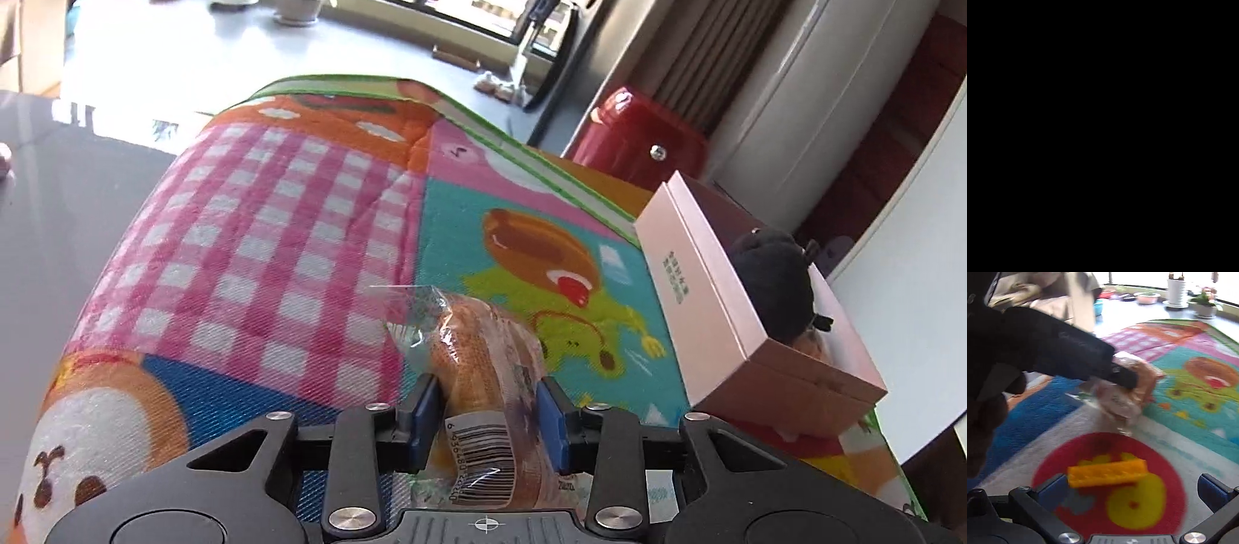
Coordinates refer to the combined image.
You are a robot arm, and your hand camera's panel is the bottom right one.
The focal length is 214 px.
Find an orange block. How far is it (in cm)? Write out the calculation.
Location: (1107, 470)
Edge pixels: (1106, 462), (1109, 485)
Size in the image = sqrt((1109 - 1106)^2 + (485 - 462)^2) = 23 px
Physical size: about 2.0 cm
Distance = focal length * physical size / size in the image = 214 * 2.0 / 23 = 18.6 cm
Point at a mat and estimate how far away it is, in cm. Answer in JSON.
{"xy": [1201, 409], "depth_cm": 24.6}
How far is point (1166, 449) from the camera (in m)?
0.205
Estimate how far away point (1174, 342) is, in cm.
39.0
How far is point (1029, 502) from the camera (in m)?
0.074
